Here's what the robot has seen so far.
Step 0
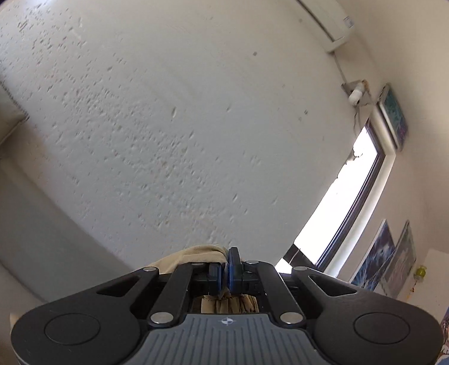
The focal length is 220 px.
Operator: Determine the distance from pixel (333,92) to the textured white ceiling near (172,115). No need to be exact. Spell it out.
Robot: Thirty-nine inches
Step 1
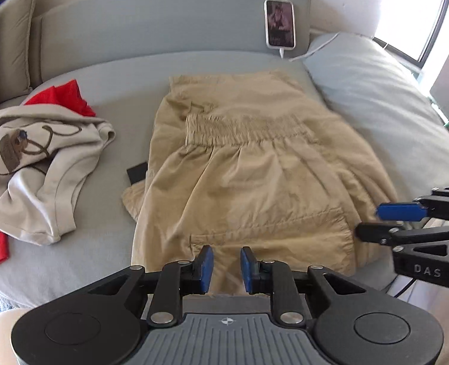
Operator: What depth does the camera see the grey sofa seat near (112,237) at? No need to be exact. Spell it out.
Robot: Eight inches
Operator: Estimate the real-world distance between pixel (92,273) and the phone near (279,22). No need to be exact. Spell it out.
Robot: Twenty-seven inches
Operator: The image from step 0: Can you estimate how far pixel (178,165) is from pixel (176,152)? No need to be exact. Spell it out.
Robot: Two inches
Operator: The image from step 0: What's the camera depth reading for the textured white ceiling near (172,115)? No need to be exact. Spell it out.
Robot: Thirty-four inches
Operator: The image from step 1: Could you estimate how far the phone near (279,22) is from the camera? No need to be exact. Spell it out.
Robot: Twenty inches
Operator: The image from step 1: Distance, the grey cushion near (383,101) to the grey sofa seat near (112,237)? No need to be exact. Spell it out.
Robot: Twenty inches
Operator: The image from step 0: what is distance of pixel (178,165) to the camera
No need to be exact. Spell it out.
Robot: Thirty-four inches
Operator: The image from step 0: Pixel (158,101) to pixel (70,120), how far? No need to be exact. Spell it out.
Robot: Fifteen inches
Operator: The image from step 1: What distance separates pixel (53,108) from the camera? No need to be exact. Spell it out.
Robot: Ten inches
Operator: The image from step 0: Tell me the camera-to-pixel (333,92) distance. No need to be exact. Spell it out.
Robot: Forty-six inches
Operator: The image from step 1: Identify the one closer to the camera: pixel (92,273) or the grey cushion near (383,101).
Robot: Pixel (92,273)
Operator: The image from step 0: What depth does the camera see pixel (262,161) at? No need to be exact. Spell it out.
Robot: Forty inches
